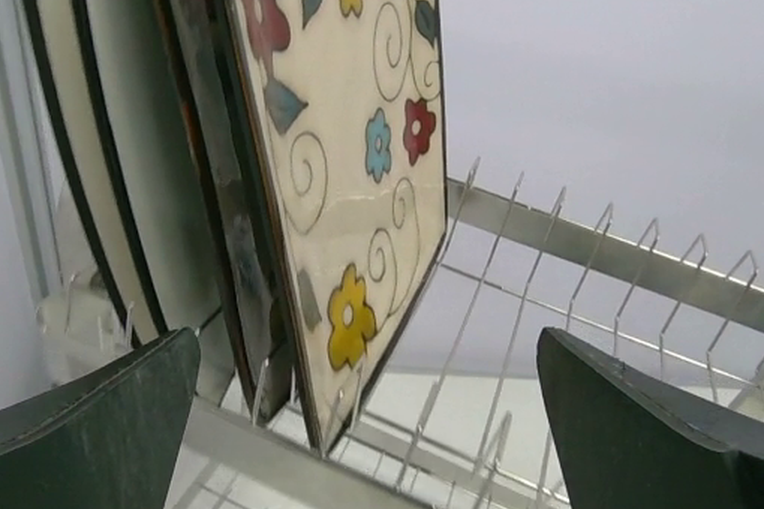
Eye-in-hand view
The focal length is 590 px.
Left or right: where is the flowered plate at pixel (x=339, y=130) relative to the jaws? Left.
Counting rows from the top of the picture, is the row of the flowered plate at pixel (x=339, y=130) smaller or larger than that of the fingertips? Smaller.
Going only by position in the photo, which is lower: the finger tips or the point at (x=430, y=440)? The point at (x=430, y=440).
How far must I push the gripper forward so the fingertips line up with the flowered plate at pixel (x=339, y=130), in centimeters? 12 centimeters.
